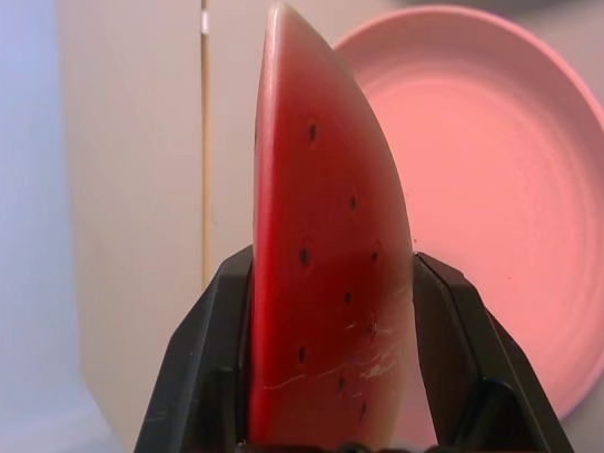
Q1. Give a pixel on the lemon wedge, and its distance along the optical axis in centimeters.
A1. I can't answer that: there isn't a lemon wedge in the photo.

